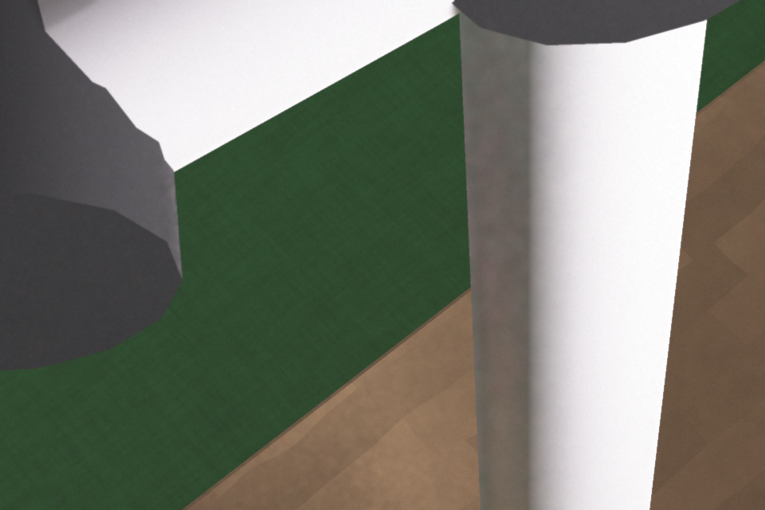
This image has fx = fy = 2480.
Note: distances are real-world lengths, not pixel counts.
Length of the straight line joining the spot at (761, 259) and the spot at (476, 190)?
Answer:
58.4 centimetres
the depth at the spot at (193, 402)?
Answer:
188.1 centimetres
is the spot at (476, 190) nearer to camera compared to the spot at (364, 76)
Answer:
yes
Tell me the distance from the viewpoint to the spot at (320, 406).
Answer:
106.3 centimetres
